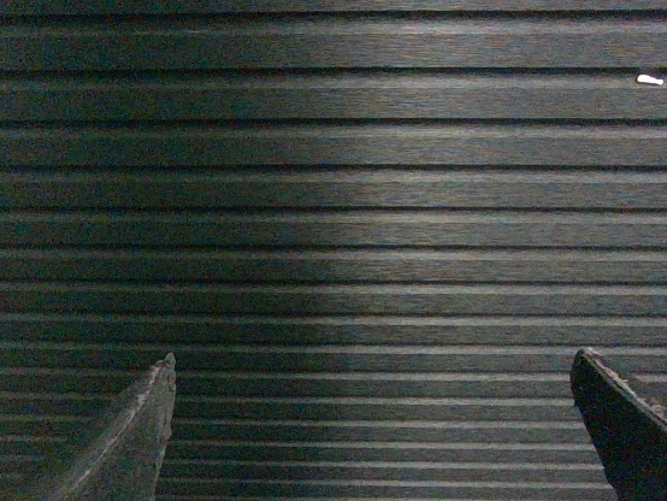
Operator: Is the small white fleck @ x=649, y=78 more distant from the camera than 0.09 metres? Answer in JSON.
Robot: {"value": true}
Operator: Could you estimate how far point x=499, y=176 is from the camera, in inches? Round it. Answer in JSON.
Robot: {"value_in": 10}
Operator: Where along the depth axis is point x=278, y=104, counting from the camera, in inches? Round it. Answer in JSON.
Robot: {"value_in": 9}
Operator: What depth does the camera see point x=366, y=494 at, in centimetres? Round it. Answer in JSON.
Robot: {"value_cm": 37}
